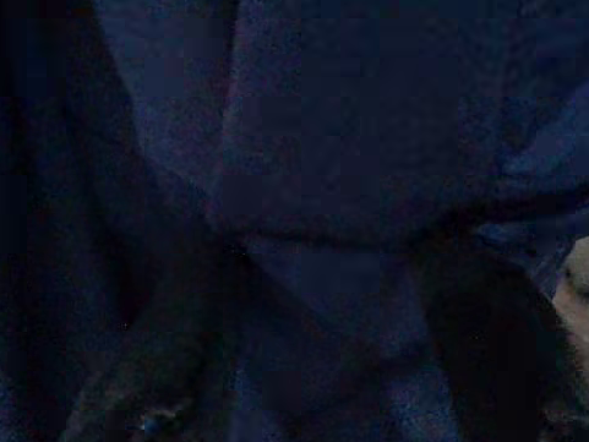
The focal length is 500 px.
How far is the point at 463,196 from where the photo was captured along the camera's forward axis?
89mm

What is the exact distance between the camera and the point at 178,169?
9.2cm

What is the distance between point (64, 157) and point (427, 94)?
6.5 cm

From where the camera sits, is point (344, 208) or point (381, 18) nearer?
point (381, 18)

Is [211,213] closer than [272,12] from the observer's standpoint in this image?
No

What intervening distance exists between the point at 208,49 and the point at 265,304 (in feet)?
0.17

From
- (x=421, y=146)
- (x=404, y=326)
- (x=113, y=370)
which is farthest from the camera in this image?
(x=404, y=326)

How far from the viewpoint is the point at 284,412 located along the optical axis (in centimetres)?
11.6

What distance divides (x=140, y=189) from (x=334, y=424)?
7.0cm

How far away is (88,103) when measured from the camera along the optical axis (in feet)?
0.29

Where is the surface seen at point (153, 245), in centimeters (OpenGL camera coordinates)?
(-2.8, -0.5, -9.9)

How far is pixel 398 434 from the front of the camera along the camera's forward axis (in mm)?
113

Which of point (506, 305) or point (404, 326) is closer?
point (506, 305)

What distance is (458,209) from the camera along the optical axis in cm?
9.0

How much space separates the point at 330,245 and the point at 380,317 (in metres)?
0.02

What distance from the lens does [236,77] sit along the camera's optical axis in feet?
0.25

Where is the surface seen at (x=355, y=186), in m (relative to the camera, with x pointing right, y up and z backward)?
(0.011, 0.006, -0.087)

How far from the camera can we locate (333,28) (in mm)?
70

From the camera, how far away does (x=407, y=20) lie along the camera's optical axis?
0.07 metres

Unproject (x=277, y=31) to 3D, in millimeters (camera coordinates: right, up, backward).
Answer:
(-2, 27, -71)

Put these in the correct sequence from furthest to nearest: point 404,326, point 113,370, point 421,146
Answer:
point 404,326, point 421,146, point 113,370

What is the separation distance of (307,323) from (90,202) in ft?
0.17
